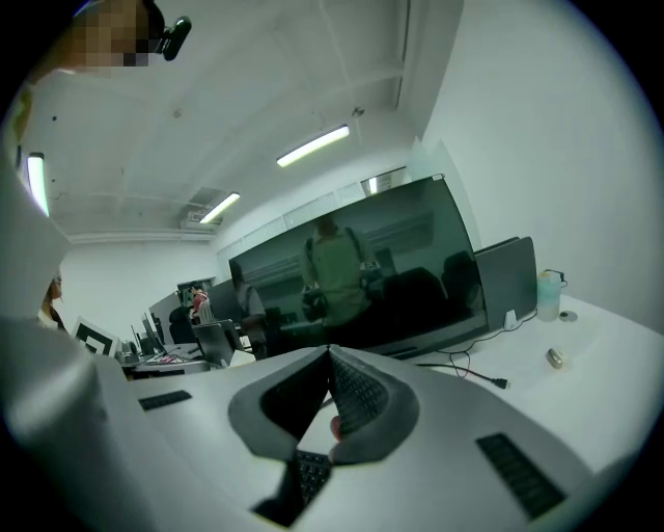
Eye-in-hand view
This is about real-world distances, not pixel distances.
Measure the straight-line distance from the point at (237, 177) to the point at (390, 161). 3.12 m.
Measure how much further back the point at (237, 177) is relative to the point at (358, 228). 2.51 m.
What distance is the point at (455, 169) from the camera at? 1.39 m.
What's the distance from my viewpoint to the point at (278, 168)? 2.83 m.
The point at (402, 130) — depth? 2.14 m.
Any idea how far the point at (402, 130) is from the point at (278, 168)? 2.50 m.
